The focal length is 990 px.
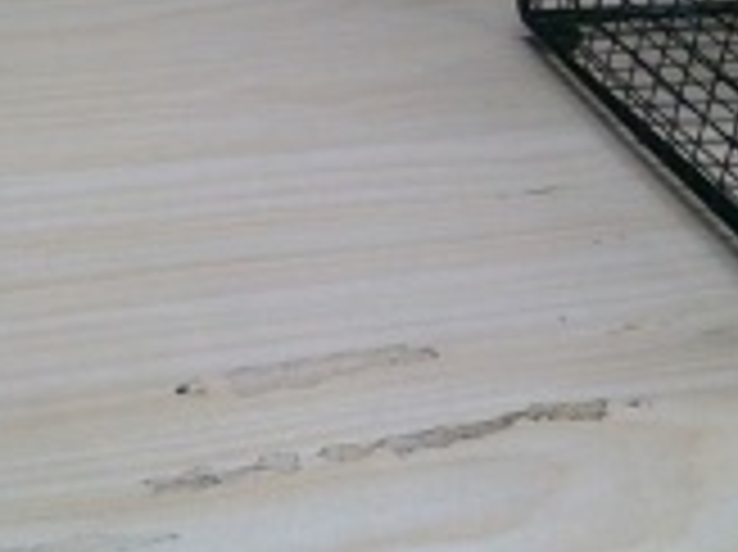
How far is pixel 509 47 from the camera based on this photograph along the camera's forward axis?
38.2cm

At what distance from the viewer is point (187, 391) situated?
0.715 ft

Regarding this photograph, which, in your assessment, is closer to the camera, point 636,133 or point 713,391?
point 713,391

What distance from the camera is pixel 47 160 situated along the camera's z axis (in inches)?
11.67

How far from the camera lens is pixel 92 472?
0.198m

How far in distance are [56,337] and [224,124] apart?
113 millimetres

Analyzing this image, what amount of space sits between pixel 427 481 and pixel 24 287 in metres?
0.114

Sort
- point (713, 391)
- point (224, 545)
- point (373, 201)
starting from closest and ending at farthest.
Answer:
point (224, 545)
point (713, 391)
point (373, 201)

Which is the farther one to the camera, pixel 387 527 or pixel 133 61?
pixel 133 61

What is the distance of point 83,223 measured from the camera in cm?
27.0

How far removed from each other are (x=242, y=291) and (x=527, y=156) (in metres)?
0.111

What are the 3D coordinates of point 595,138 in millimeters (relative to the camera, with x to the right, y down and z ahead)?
(75, -46, 324)

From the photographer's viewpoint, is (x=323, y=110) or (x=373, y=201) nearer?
(x=373, y=201)

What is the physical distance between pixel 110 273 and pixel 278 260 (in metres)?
0.043

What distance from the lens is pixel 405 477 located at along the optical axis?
0.201 m

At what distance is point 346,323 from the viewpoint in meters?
0.240

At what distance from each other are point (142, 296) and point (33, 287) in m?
0.027

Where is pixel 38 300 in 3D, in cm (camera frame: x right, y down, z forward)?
(-8.1, 0.6, 24.1)

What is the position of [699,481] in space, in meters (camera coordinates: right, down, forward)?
(0.066, 0.041, 0.203)

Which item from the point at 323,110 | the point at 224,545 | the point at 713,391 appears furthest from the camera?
the point at 323,110

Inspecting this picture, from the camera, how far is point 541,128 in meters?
0.326

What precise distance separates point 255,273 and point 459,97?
4.89 inches

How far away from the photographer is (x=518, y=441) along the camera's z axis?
0.211 m
